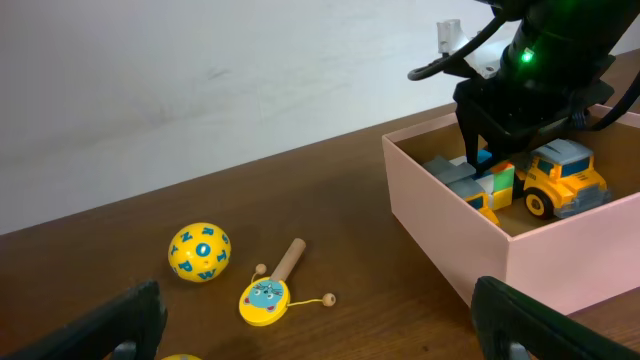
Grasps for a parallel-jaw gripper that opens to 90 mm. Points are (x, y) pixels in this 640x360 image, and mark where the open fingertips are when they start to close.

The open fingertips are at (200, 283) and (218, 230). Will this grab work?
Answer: Yes

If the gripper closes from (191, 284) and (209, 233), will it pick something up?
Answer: Yes

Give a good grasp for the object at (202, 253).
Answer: [[164, 266], [239, 244]]

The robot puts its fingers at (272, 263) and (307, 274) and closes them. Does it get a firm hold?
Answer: Yes

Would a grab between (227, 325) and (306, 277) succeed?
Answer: Yes

